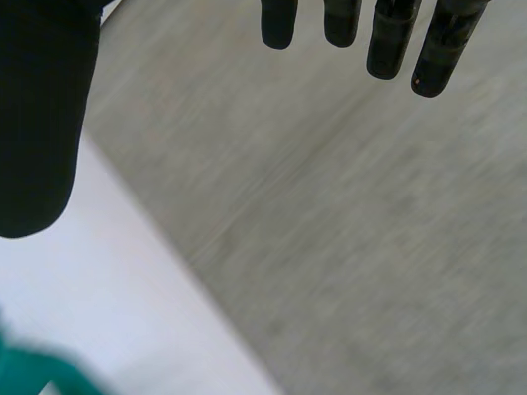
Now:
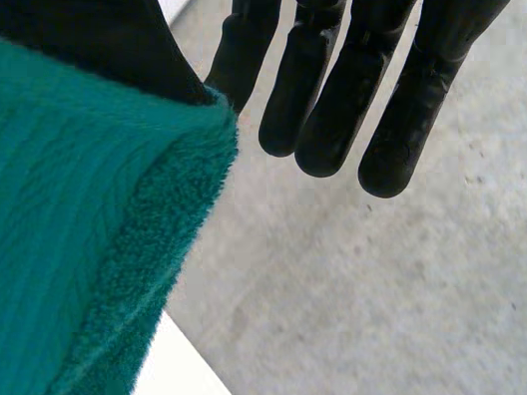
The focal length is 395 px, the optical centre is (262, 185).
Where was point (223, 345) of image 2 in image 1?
[210, 265]
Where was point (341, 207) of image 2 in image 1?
[338, 139]
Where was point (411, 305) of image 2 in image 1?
[396, 237]
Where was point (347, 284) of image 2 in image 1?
[336, 214]
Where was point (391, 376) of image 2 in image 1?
[369, 301]
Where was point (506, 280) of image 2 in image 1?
[490, 219]
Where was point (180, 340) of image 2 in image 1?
[169, 257]
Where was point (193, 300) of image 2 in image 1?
[184, 221]
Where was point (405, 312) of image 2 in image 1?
[389, 243]
